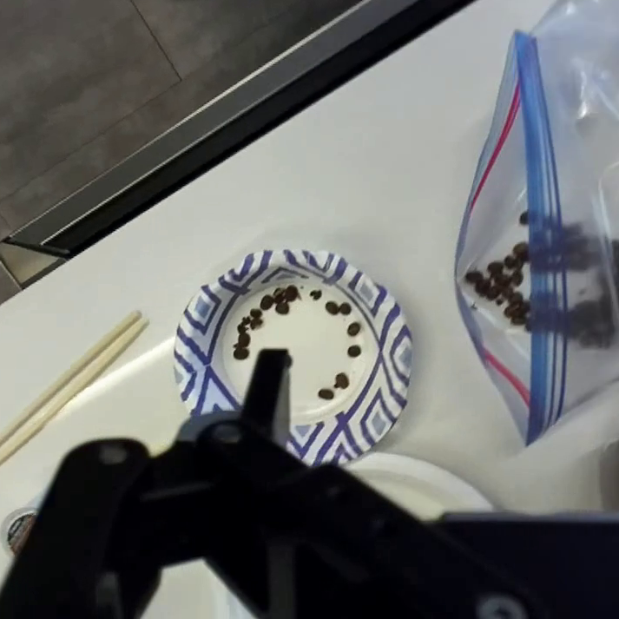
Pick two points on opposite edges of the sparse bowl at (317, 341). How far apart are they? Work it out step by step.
Actual size ≈ 14.5 cm
Opposite edges: (189, 302), (406, 393)
Size in pixels = √((406 − 189)² + (393 − 302)²) = 235 px
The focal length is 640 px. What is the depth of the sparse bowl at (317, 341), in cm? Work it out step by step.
Depth = focal length × actual size / size in pixels = 640 × 14.5 / 235 = 39.5 cm
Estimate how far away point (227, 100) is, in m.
0.43
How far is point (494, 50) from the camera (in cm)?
38.2
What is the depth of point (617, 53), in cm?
36.2
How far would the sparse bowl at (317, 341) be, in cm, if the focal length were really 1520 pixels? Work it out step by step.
Depth = focal length × actual size / size in pixels = 1520 × 14.5 / 235 = 93.8 cm
